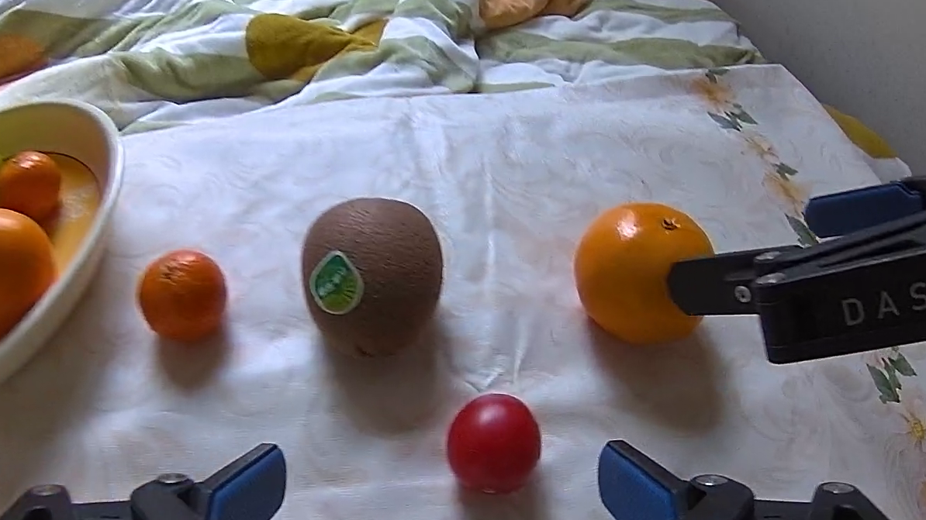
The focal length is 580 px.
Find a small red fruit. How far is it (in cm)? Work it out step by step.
Location: (492, 442)
Edges: (494, 393), (494, 494)
Apparent size = 494 - 393 = 101 px
True size: about 3.2 cm
Distance = focal length * true size / apparent size = 580 * 3.2 / 101 = 18.4 cm
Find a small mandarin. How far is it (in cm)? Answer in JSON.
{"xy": [182, 293], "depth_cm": 19.4}
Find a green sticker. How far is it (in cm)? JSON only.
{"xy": [336, 284], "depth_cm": 18.9}
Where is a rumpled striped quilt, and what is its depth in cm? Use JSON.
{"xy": [327, 4], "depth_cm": 72.9}
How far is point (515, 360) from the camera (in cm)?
21.5
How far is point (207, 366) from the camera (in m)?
0.204
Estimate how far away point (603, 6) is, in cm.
76.8
